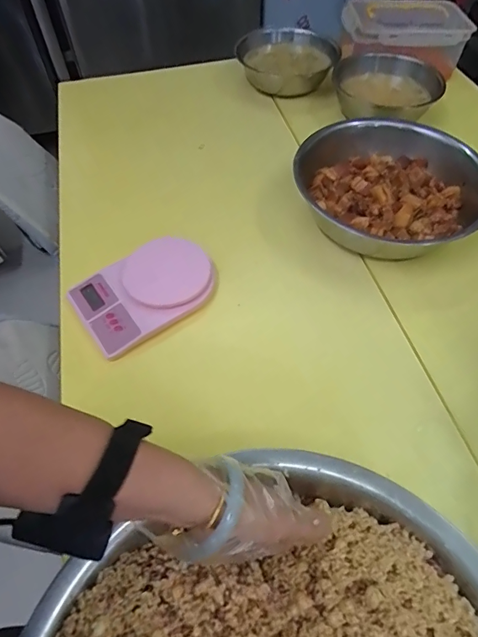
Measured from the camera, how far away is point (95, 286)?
0.674 meters

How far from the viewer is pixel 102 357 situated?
0.611 m

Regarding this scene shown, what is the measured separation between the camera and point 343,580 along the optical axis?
1.126 ft

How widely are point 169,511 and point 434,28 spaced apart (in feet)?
3.913

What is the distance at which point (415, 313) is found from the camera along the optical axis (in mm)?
657

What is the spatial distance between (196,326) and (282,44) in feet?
2.874

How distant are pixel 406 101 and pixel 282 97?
29.2 cm

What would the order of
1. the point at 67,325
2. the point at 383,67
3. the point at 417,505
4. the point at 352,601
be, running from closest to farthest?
1. the point at 352,601
2. the point at 417,505
3. the point at 67,325
4. the point at 383,67

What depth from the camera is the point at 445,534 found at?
363 millimetres

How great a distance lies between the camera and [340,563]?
35.2 centimetres

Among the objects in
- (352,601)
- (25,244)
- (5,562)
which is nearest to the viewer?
(352,601)

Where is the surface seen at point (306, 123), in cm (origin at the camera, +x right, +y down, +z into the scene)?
(17.4, -50.3, 107.4)

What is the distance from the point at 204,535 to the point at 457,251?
0.616m

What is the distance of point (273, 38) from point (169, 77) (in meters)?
0.289

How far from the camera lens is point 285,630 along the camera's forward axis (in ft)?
1.114

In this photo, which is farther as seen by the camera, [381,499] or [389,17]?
[389,17]

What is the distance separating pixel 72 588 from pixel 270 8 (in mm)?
2432

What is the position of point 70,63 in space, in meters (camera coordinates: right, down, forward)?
(-0.976, -1.474, 2.410)

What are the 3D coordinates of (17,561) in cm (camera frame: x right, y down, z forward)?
(-29.2, 32.2, 55.1)

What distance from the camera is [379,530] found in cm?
37.2

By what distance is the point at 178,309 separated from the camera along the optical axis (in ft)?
2.105

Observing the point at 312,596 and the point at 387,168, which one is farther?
the point at 387,168

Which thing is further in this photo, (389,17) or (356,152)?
(389,17)
